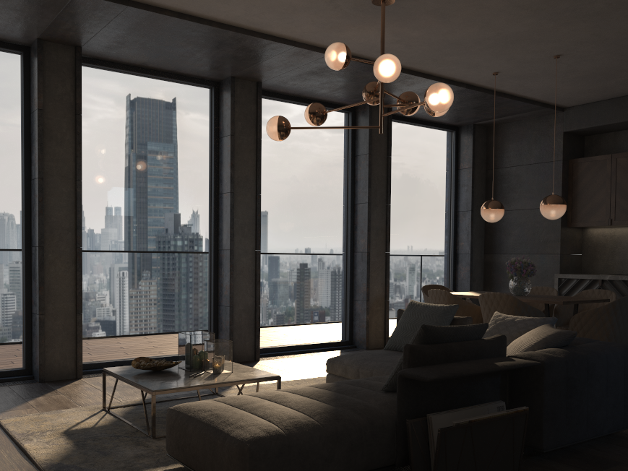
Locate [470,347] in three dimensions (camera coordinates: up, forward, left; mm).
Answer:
(-609, 3462, -854)

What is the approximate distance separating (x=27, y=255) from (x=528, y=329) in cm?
432

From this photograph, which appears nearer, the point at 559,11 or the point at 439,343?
the point at 439,343

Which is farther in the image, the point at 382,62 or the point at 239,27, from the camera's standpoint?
the point at 239,27

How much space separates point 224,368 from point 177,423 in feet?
3.91

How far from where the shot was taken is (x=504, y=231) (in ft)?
29.3

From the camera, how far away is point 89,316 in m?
6.09

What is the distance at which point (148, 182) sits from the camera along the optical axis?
6488 millimetres

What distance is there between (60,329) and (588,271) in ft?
21.4

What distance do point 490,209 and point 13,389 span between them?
15.8 feet

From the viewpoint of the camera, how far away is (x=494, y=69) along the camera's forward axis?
21.9 ft

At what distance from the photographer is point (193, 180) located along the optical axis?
267 inches

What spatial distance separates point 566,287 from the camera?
8064mm

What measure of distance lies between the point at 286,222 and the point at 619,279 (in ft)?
12.9

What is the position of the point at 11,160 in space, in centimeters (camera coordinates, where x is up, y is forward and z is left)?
(67, 572, 271)

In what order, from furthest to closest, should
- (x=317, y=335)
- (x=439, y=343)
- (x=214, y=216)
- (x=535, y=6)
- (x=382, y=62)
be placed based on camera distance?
(x=317, y=335) > (x=214, y=216) > (x=535, y=6) > (x=382, y=62) > (x=439, y=343)

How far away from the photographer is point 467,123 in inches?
356

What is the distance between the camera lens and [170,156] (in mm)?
6644

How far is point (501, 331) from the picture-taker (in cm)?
454

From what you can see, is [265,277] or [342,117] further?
[342,117]

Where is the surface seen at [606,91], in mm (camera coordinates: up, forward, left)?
(1632, 7483, -3331)

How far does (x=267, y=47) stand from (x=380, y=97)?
151 centimetres

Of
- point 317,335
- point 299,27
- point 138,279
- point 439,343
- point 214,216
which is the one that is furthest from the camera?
point 317,335
